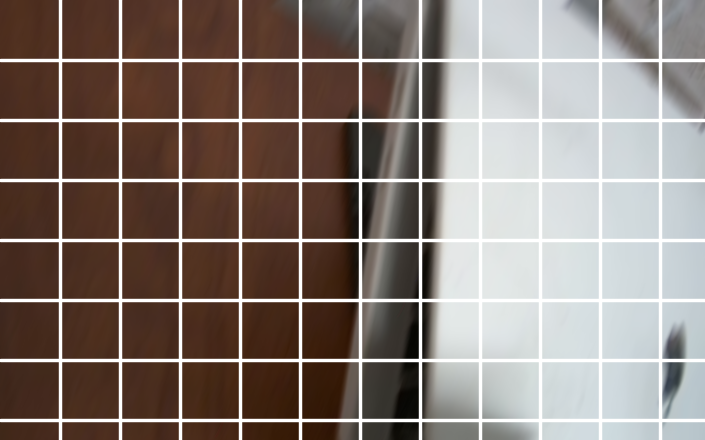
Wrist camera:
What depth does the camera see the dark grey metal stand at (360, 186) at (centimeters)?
22.7 cm.
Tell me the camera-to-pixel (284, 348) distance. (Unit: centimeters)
17.1 cm.
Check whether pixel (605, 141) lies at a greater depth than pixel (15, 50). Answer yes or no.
No.
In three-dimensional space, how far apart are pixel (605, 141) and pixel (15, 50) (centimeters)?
22.4 cm.
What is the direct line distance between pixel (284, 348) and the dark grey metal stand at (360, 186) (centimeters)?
9.8 cm.
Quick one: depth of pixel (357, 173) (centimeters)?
23.0 cm.
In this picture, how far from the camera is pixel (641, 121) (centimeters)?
13.8 cm.
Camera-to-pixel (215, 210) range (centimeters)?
18.3 cm.
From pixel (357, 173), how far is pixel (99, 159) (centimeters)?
12.2 cm.
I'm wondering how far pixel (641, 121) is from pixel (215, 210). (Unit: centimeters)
18.0 cm.
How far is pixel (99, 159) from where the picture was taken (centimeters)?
16.9 cm.
